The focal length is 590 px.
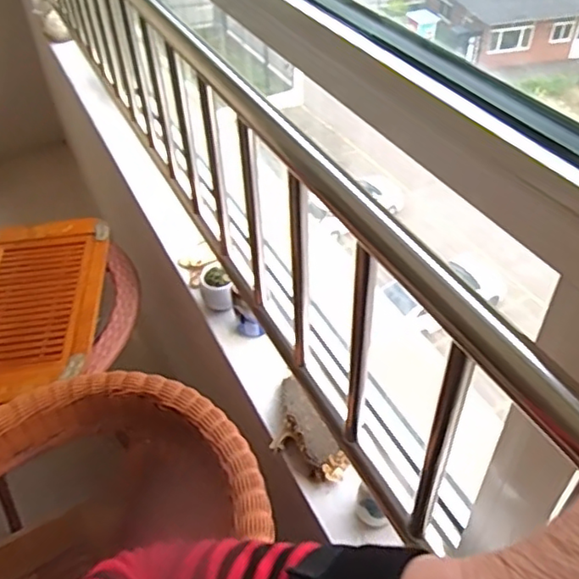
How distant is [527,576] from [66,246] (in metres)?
1.309

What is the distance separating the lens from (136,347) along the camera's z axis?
2.423 m

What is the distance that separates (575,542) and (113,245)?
1.288 meters

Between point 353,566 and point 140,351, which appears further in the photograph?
point 140,351

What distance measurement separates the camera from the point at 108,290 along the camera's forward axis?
1.338 meters

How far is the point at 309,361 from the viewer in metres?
0.825

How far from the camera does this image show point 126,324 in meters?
1.301

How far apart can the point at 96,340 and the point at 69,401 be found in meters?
0.242

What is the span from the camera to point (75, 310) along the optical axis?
1.253 m

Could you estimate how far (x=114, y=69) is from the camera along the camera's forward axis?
4.565ft

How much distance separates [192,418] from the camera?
3.113 ft

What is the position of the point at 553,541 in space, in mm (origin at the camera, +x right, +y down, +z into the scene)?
(124, 116, 288)

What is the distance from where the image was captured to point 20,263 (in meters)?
1.385

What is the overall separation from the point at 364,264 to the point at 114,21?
97.5 centimetres

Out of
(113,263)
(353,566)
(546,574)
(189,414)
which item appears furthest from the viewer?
(113,263)

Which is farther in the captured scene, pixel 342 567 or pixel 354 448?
pixel 354 448

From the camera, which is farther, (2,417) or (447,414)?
(2,417)

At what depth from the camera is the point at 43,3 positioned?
207.5 centimetres

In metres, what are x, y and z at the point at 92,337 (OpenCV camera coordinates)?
(-0.399, 0.091, 1.227)

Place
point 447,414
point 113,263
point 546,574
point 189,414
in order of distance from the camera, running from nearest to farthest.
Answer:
point 546,574
point 447,414
point 189,414
point 113,263

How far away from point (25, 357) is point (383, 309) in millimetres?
711

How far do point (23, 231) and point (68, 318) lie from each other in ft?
1.074

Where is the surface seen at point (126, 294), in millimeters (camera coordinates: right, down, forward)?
(-369, 5, 1359)
